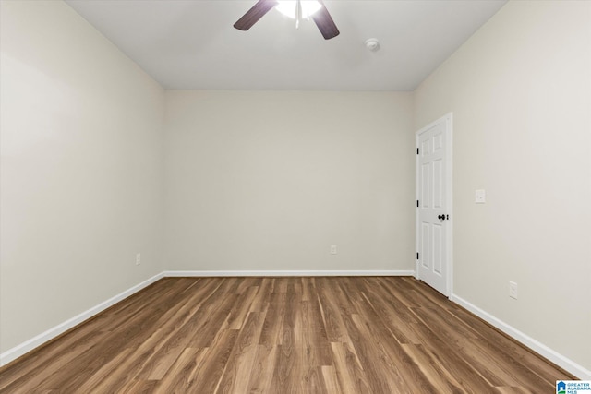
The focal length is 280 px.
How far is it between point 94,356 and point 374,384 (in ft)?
6.11

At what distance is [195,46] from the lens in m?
2.95

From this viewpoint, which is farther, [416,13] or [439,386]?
[416,13]

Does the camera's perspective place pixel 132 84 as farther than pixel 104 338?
Yes

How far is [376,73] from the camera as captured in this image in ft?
11.7

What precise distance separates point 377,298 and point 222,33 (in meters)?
3.22

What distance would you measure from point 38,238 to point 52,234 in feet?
0.39

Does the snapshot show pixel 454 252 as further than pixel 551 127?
Yes

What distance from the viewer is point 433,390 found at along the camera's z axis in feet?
5.06

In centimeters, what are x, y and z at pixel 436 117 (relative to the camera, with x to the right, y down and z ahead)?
(176, -99, 346)

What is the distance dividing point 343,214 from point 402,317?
5.92 feet

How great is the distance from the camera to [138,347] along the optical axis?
6.63ft

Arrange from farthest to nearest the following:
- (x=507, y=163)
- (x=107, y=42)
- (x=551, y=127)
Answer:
(x=107, y=42) → (x=507, y=163) → (x=551, y=127)

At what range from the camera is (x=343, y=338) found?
84.6 inches

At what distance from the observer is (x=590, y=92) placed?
5.43 feet

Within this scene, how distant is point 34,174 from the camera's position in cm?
203

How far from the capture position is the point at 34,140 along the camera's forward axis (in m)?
2.03

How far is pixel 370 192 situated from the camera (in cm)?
412

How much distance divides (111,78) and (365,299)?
361cm

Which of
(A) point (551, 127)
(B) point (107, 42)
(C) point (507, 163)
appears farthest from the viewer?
(B) point (107, 42)

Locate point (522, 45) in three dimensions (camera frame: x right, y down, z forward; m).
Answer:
(1.78, -1.19, 2.17)

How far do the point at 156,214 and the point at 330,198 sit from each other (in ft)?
8.16

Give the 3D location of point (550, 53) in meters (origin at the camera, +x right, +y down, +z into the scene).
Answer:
(1.77, -0.99, 1.92)
